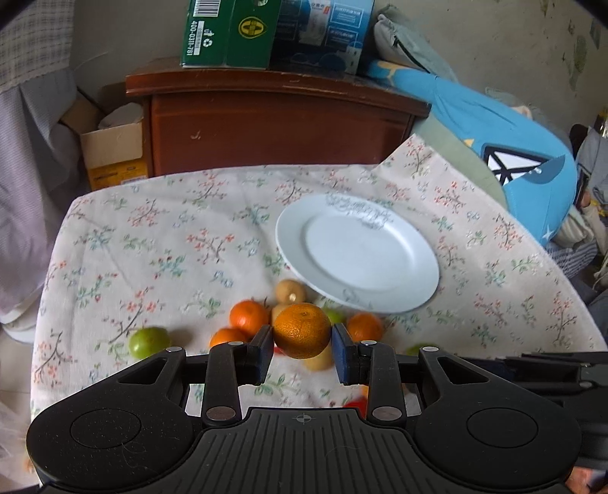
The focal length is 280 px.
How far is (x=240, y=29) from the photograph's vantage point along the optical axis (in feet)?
0.819

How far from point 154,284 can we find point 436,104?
0.516 meters

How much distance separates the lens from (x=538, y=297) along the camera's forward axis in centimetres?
30.5

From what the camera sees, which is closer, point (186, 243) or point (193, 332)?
point (193, 332)

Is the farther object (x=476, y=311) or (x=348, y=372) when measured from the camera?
(x=476, y=311)

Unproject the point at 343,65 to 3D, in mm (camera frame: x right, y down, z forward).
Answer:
(84, -429, 506)

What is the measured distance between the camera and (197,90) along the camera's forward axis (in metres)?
0.285

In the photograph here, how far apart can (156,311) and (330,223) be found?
0.231 metres

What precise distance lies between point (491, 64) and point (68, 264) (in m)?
1.404

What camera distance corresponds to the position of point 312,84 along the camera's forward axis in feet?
1.093

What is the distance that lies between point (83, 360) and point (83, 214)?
0.214 meters

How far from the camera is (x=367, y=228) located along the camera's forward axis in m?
0.368

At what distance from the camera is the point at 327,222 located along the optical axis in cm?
35.8

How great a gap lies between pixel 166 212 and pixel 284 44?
1.494 ft

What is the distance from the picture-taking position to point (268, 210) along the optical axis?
36.2cm

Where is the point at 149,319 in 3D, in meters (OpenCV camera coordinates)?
(-0.137, 0.050, 0.219)

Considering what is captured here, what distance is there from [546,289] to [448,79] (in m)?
0.454

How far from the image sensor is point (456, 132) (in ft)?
1.272

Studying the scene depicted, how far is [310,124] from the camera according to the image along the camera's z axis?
0.395m

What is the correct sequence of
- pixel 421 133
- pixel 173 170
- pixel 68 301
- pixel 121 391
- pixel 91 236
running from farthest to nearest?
pixel 421 133 → pixel 173 170 → pixel 91 236 → pixel 68 301 → pixel 121 391

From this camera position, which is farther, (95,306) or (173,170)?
(173,170)

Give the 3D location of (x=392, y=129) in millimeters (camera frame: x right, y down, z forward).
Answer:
(156, -239, 452)

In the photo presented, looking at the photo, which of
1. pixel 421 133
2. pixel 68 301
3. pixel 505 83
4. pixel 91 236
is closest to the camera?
pixel 68 301
